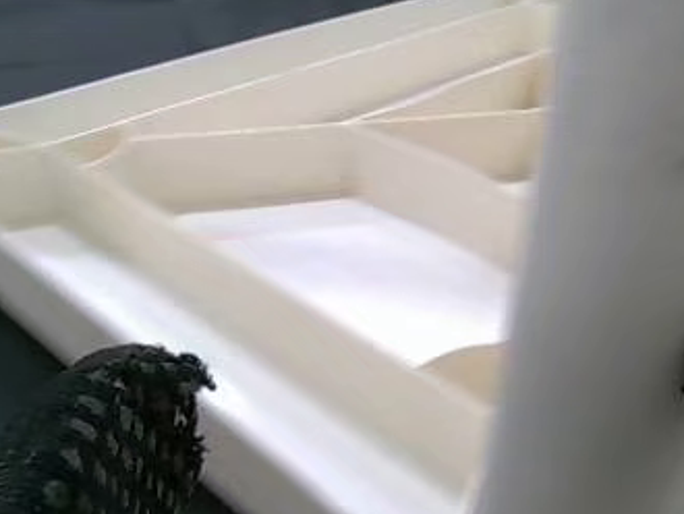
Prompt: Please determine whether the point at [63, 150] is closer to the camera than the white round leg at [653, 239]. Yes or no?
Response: No

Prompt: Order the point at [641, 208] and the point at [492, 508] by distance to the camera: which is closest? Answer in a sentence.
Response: That would be the point at [641, 208].

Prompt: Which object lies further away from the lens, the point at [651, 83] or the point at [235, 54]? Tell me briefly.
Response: The point at [235, 54], by depth.

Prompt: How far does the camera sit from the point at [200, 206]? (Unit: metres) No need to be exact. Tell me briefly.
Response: 0.32m, roughly.

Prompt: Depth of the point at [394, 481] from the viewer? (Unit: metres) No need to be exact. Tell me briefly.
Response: Close to 0.21m.

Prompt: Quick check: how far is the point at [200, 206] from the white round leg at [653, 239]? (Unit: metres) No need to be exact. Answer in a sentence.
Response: It's about 0.24m.

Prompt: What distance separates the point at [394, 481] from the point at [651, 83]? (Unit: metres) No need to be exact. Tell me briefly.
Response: roughly 0.14m

